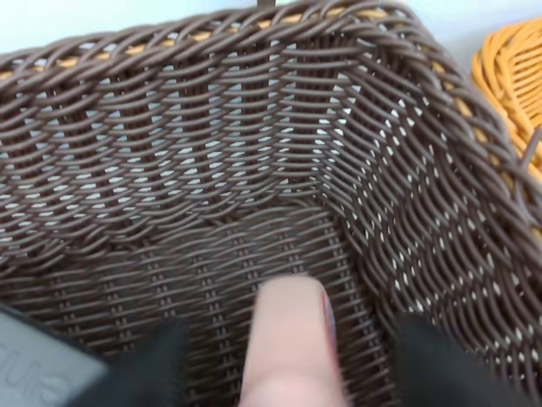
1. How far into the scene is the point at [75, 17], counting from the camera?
26.9 centimetres
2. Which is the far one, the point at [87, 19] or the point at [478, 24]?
the point at [478, 24]
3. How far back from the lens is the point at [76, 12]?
26.7 centimetres
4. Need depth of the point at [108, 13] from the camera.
27.3 centimetres
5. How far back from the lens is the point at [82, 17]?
27.1 centimetres
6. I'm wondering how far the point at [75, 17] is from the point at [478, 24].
24.7 centimetres
